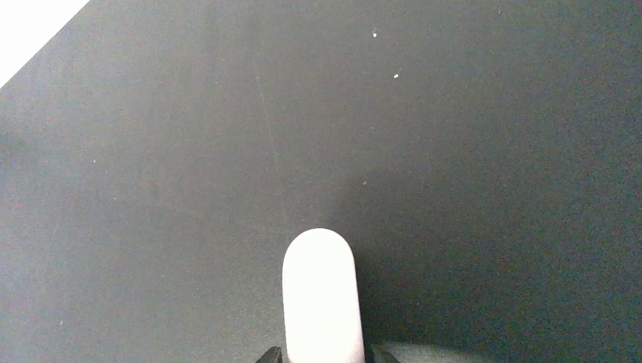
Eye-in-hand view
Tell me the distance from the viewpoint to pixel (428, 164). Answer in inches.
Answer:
4.9 in
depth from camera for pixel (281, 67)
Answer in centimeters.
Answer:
17.1 cm
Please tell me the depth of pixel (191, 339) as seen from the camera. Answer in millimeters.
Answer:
171 mm
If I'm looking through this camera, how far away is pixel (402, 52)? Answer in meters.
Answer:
0.137 m
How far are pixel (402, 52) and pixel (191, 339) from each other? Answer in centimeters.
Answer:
17.4 cm
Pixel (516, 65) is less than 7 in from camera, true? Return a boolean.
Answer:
true
